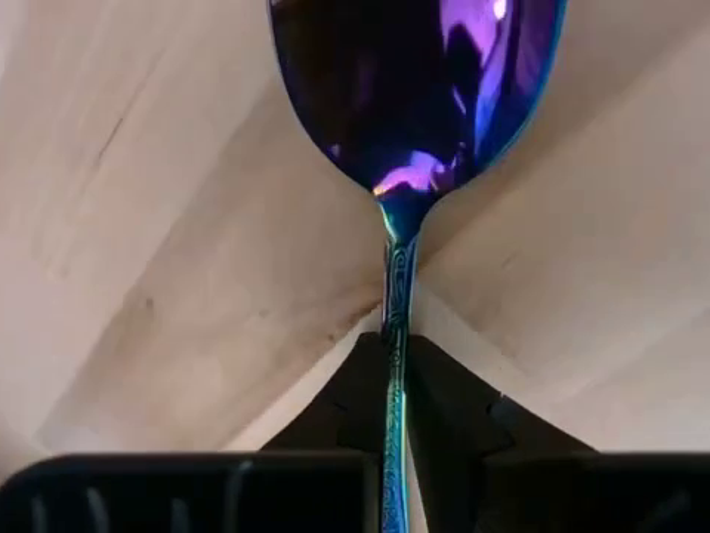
What distance is the iridescent purple spoon located at (x=420, y=82) from the camera at?
Answer: 7.8cm
What distance is point (x=302, y=450) from the camera at?
Answer: 5.7cm
What distance is point (x=51, y=219) from the camera at?
Answer: 11.4cm
What distance is point (x=136, y=138) from the camera at?
Answer: 10.1cm
What distance is point (x=238, y=259) from the camera at?
Answer: 10.7cm
What distance is point (x=627, y=123) from the camera at?
Answer: 8.1cm
Let me check the distance from the iridescent purple spoon located at (x=420, y=82) to point (x=302, y=450).
Answer: 5.9cm
